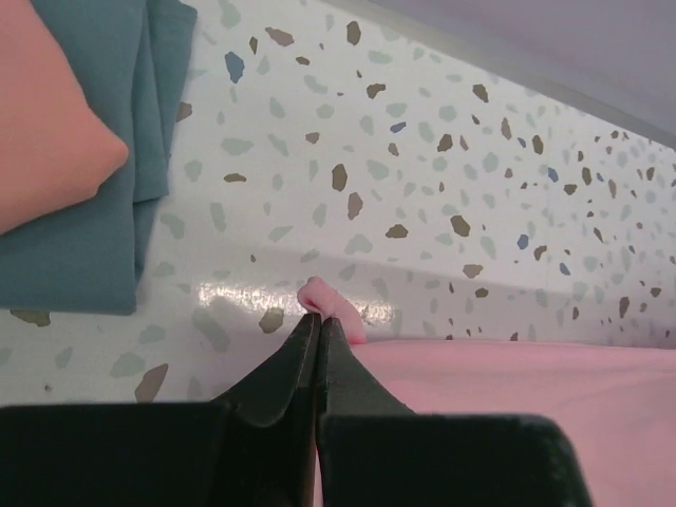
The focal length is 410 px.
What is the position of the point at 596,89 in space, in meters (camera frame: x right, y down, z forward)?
(0.250, -0.167, 0.405)

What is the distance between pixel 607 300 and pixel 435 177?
0.753ft

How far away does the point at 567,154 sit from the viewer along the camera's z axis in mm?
409

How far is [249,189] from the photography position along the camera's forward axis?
0.27 meters

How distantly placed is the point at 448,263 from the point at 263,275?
15.1cm

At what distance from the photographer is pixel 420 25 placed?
13.70 inches

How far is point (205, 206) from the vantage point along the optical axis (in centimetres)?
26.0

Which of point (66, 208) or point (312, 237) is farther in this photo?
point (312, 237)

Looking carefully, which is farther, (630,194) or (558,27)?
(630,194)

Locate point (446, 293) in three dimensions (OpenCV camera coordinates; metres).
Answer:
(0.081, 0.029, 0.329)

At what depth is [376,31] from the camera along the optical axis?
0.33 meters

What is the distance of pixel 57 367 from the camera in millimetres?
219

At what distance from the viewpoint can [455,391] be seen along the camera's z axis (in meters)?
0.28

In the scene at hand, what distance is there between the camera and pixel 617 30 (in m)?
0.33

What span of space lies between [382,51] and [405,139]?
7.5 centimetres

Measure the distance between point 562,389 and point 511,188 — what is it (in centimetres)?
17.4

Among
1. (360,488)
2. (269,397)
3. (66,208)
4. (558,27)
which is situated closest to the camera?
(360,488)
